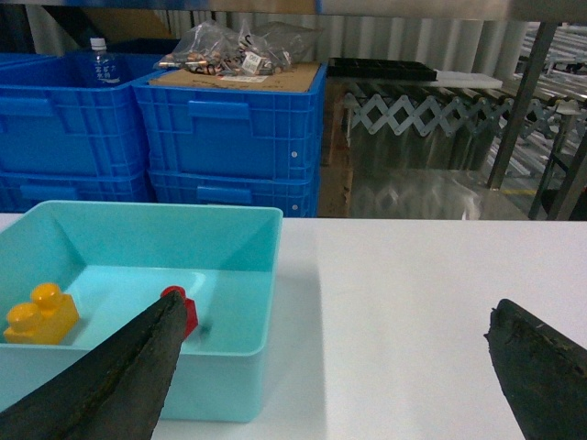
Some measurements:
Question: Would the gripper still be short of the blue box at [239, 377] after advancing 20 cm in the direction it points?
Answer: No

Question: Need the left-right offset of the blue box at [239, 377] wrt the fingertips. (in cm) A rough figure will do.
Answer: Left 6 cm

